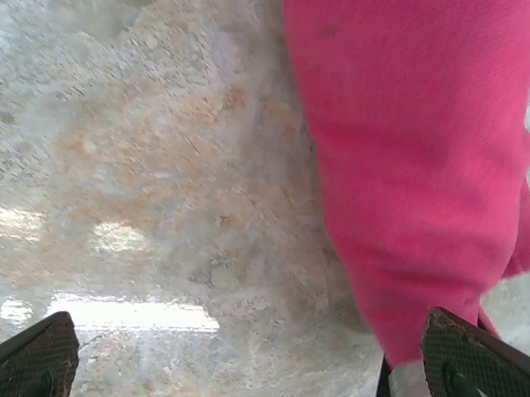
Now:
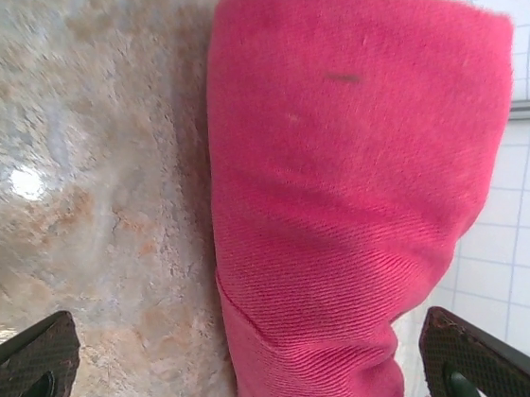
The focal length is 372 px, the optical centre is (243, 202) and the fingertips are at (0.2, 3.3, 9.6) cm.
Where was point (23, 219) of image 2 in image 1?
[202, 106]
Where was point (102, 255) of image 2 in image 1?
[254, 132]
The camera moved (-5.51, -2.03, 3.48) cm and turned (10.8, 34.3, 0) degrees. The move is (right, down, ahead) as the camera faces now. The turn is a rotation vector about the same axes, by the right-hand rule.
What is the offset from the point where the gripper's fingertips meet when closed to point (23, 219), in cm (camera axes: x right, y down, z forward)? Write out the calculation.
Match in image 1: (202, 106)
Lens distortion: small
With the camera's turn undone = (202, 106) rotated by (-10.8, -34.3, 0) degrees = (-69, 163)
Shift in x = -69 − 23 = -92 px
Pixels from centre = -69 − 243 = -312 px
Depth = (focal length × move right − pixels from centre × move ahead) / shift = (372 × (-5.51) − (-312) × 3.48) / (-92) = (-2049.72 − (-1085.76)) / (-92) = -963.96 / (-92) = 10.5 cm
Right of the camera = (x − centre x) × depth / focal length = (23 − 243) × 10.5 / 372 = -6.2 cm
Down from the camera = (y − centre y) × depth / focal length = (219 − 202) × 10.5 / 372 = 0.5 cm
Offset = (right, down, depth) − fingertips = (-6.2, 0.5, 10.5) − (0.2, 3.3, 9.6) = (-6.4, -2.8, 0.9) cm
Between the fingers? no
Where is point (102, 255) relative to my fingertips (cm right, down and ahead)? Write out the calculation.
Match in image 1: (254, 132)
Lens distortion: small
With the camera's turn undone = (254, 132) rotated by (-10.8, -34.3, 0) degrees = (7, 199)
Shift in x = 7 − 102 = -95 px
Pixels from centre = 7 − 243 = -236 px
Depth = (focal length × move right − pixels from centre × move ahead) / shift = (372 × (-5.51) − (-236) × 3.48) / (-95) = (-2049.72 − (-821.28)) / (-95) = -1228.44 / (-95) = 12.9 cm
Right of the camera = (x − centre x) × depth / focal length = (102 − 243) × 12.9 / 372 = -4.9 cm
Down from the camera = (y − centre y) × depth / focal length = (255 − 202) × 12.9 / 372 = 1.8 cm
Offset = (right, down, depth) − fingertips = (-4.9, 1.8, 12.9) − (0.2, 3.3, 9.6) = (-5.1, -1.5, 3.3) cm
Between the fingers? no
